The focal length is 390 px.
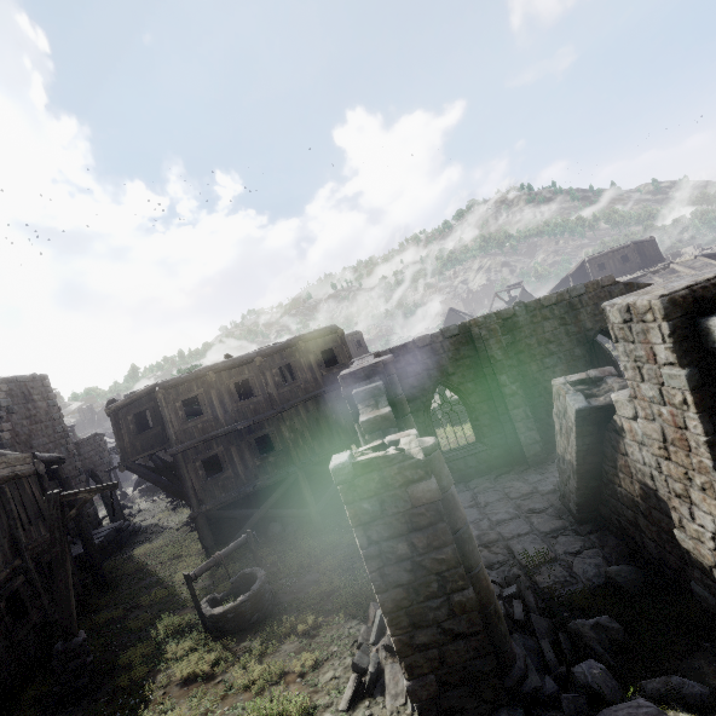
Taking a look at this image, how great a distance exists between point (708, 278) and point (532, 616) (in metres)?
6.82

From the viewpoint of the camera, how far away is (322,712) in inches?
281

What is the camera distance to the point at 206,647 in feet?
32.9

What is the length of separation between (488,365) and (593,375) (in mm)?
6199

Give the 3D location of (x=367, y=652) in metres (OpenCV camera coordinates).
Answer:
(0.19, 6.19, 8.28)

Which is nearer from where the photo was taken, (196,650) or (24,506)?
(196,650)

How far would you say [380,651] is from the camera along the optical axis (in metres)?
7.98

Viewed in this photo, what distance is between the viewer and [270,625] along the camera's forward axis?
10936mm

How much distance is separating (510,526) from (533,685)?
6229 millimetres

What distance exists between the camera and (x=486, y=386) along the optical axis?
15627 millimetres

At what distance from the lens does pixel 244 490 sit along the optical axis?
17243 millimetres

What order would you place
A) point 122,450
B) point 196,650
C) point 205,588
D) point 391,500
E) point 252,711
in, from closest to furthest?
point 391,500
point 252,711
point 196,650
point 205,588
point 122,450

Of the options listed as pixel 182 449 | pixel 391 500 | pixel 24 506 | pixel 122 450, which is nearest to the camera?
pixel 391 500

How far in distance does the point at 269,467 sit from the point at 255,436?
1.60m

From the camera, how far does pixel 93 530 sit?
23.7m

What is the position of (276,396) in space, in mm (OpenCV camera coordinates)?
(-3933, 1846, 18695)

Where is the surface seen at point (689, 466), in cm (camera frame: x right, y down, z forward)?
(492, 161, 579)

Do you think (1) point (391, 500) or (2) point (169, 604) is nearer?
(1) point (391, 500)

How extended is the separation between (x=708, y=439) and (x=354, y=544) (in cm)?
1371

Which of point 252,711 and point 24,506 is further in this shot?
point 24,506

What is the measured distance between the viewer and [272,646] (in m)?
9.84

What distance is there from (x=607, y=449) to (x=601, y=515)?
8.66 ft

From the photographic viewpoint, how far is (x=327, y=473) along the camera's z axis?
21312 mm
